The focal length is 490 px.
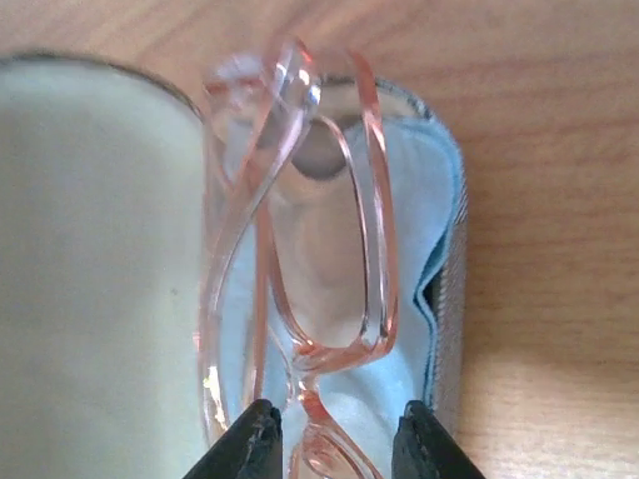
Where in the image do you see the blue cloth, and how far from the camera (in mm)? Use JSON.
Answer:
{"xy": [428, 205], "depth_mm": 98}

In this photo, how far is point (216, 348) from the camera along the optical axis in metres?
0.124

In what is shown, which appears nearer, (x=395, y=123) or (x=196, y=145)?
(x=395, y=123)

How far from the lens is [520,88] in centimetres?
9.8

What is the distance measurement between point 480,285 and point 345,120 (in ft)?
0.154

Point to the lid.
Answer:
(70, 280)

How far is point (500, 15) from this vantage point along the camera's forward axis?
0.098m

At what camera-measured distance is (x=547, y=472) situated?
103 millimetres

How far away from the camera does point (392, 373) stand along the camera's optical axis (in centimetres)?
10.8

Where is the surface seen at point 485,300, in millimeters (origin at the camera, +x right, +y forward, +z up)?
(36, 106, -13)

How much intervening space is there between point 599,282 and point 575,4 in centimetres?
5.3

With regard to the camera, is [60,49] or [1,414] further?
[60,49]

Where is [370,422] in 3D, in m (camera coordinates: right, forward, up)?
(0.012, 0.114, -0.043)

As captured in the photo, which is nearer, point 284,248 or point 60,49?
point 284,248

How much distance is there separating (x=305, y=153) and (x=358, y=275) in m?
0.031

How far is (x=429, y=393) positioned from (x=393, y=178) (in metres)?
0.047

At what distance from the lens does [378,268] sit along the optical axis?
0.355 ft

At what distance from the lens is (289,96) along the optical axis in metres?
0.115

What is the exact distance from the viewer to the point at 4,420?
0.089 m
